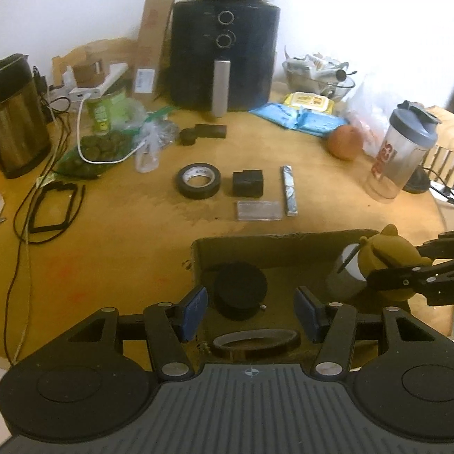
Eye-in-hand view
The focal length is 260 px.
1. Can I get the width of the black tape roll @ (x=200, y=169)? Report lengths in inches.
2.9 in
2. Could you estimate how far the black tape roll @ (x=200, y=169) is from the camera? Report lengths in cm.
43.3 cm
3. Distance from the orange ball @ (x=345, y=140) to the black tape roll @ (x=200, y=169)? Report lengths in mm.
301 mm
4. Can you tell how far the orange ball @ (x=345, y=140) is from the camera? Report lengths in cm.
49.1 cm
